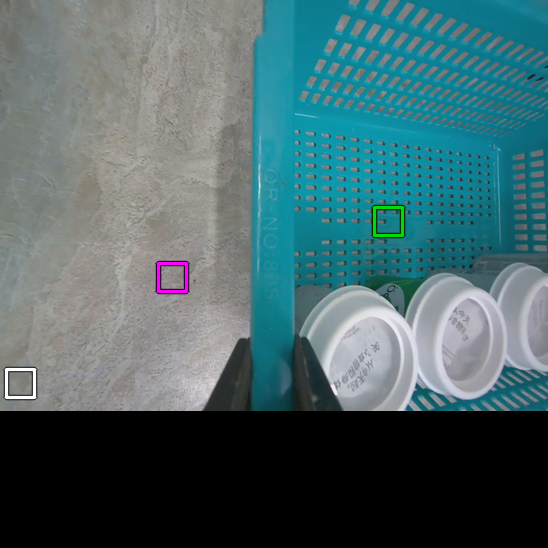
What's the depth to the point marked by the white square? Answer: 138 mm
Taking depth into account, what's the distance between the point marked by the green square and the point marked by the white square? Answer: 299 mm
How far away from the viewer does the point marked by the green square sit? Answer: 229 mm
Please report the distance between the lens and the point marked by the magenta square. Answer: 167 mm
